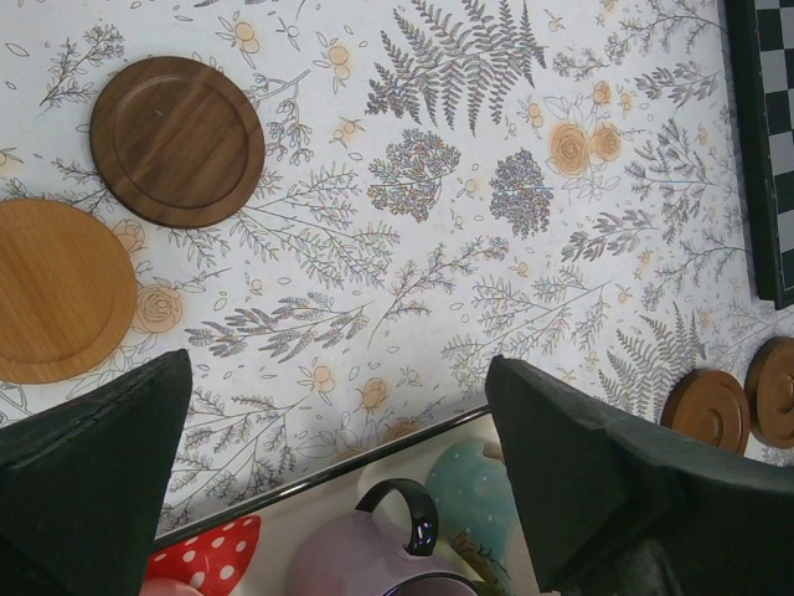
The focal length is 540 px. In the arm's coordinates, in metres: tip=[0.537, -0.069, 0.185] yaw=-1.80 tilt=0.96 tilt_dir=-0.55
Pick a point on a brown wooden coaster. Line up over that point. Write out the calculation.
Brown wooden coaster: pixel (176, 127)
Spot straight below the gripper: (222, 341)
Offset right in the image: about -0.028 m
Offset up in the image: about 0.114 m
Image right, in the arm's axes = (cos(yaw), sin(yaw)) = (cos(-1.80), sin(-1.80)) = (-0.227, -0.974)
Image up, in the arm's axes = (-sin(yaw), cos(yaw)) = (0.974, -0.227)
Move = offset right * image right + offset up * image up = -0.028 * (-0.227, -0.974) + 0.114 * (0.974, -0.227) = (0.117, 0.001) m
Target = tip + move = (0.537, -0.069) + (0.117, 0.001) = (0.654, -0.068) m
Length of the move = sqrt(0.117^2 + 0.001^2) = 0.117 m
Lined up before moving (within 0.02 m)? 0.117 >= 0.02, so no
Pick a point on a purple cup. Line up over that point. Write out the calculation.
Purple cup: pixel (359, 559)
Spot straight below the gripper: (222, 341)
Offset right in the image: about 0.060 m
Offset up in the image: about -0.112 m
Image right, in the arm's axes = (cos(yaw), sin(yaw)) = (cos(-1.80), sin(-1.80)) = (-0.227, -0.974)
Image up, in the arm's axes = (-sin(yaw), cos(yaw)) = (0.974, -0.227)
Move = offset right * image right + offset up * image up = 0.060 * (-0.227, -0.974) + (-0.112) * (0.974, -0.227) = (-0.123, -0.033) m
Target = tip + move = (0.537, -0.069) + (-0.123, -0.033) = (0.414, -0.102) m
Length of the move = sqrt((-0.123)^2 + (-0.033)^2) = 0.127 m
Lined up before moving (within 0.02 m)? 0.127 >= 0.02, so no
